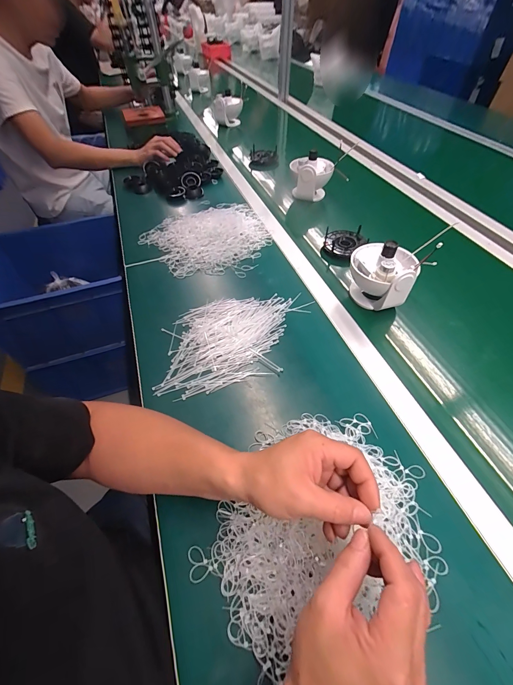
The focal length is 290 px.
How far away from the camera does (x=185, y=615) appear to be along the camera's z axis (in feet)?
0.980

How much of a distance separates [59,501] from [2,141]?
1.194m

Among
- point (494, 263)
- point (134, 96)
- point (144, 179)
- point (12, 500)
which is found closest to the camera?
point (12, 500)

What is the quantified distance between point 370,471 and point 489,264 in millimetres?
653

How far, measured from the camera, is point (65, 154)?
0.920 m

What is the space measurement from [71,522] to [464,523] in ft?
1.367

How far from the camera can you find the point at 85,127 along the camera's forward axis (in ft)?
4.947

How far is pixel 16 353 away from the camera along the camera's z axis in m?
0.935

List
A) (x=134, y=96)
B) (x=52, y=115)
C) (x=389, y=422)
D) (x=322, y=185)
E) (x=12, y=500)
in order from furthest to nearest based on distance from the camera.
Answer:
(x=134, y=96) → (x=52, y=115) → (x=322, y=185) → (x=389, y=422) → (x=12, y=500)

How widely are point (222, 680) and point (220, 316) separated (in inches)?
17.61

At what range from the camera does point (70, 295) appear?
2.792ft

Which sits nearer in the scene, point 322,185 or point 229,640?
point 229,640

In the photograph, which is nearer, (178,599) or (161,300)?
(178,599)

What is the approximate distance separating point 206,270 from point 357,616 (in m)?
0.573

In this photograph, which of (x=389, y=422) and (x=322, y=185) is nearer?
(x=389, y=422)

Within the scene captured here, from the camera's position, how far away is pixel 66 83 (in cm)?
99.5

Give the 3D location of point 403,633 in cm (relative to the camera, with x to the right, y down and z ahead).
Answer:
(9.2, 18.1, 18.3)

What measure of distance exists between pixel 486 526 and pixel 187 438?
53.0 cm

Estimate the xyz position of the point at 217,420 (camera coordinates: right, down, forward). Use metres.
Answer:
(-0.056, 0.112, 0.423)

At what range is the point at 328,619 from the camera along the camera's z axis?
0.208m

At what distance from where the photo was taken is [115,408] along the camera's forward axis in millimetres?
367

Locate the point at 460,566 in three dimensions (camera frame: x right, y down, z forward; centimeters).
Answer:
(21.8, 23.9, 31.5)

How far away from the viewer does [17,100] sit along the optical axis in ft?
2.640
